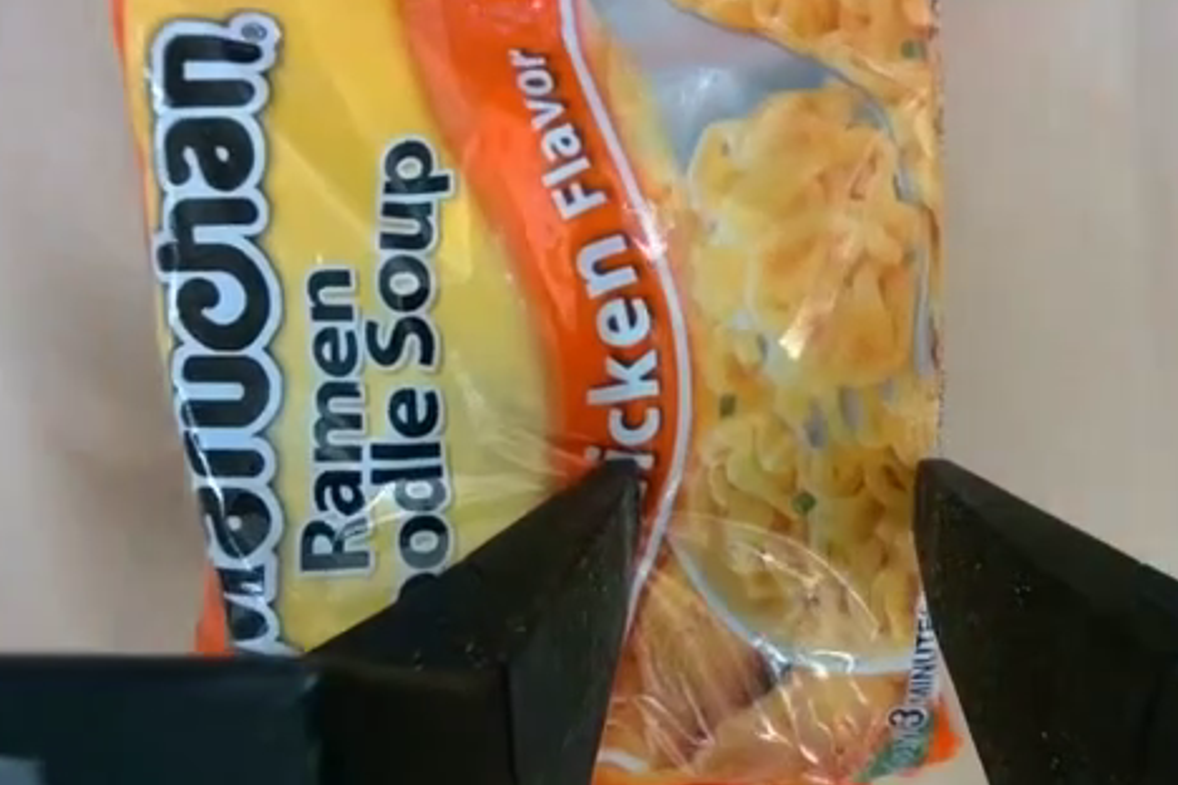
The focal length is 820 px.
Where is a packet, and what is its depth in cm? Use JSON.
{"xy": [539, 114], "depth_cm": 11.3}
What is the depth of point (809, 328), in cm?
11.8
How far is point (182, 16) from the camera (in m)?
0.11
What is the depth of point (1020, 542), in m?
0.08
